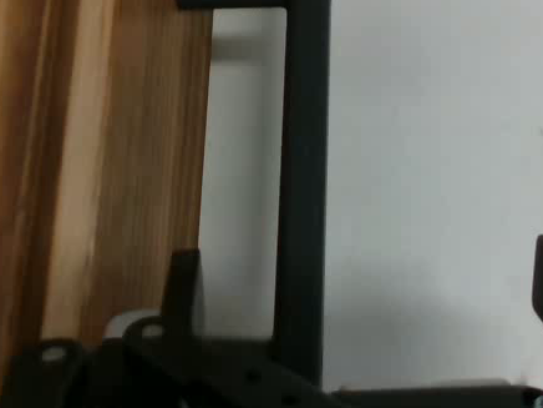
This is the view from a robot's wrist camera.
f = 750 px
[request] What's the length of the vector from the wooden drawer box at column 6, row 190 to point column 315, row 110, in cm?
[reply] 10.7
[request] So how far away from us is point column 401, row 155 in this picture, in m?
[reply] 0.295
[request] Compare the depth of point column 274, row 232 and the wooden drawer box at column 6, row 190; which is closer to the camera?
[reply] wooden drawer box at column 6, row 190
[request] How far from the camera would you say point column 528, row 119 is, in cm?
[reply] 29.0
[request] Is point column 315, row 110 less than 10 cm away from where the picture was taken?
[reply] Nope.
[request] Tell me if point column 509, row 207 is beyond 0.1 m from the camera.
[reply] Yep.
